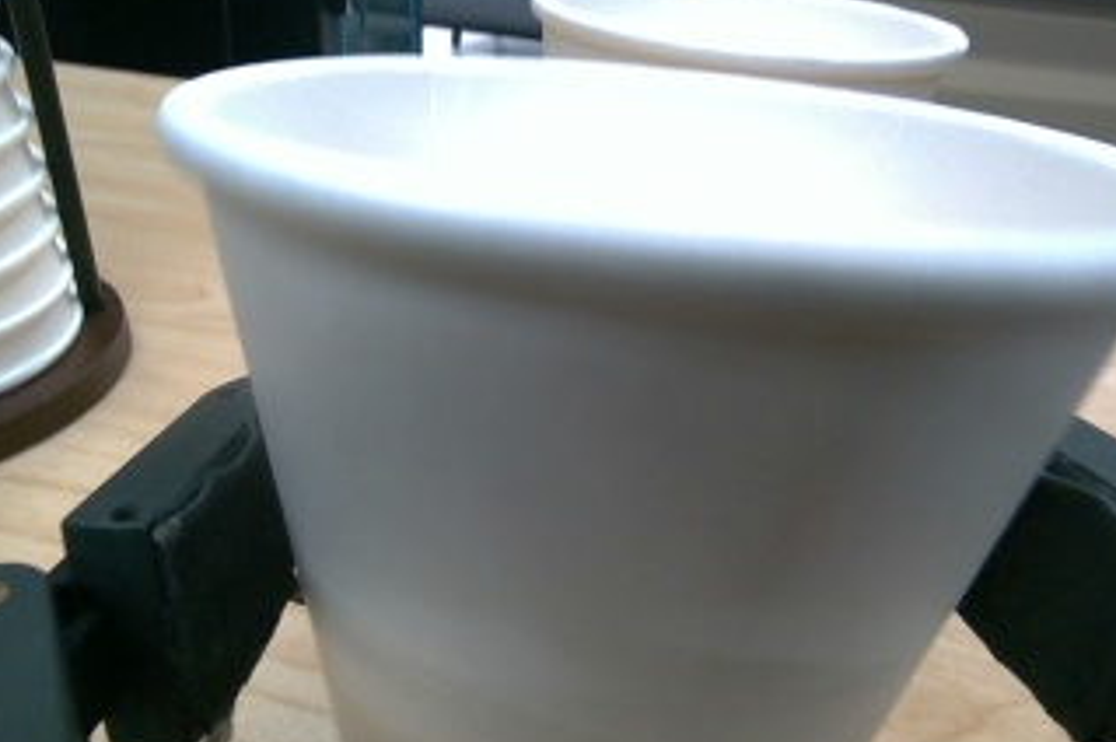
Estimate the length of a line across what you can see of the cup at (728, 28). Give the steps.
Actual size ≈ 8.6 cm
Opposite edges: (532, 6), (963, 55)
Apparent size = √((963 - 532)² + (55 - 6)²) = 434 px
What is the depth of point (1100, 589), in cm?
6.7
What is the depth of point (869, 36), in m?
0.175
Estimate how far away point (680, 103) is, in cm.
10.2
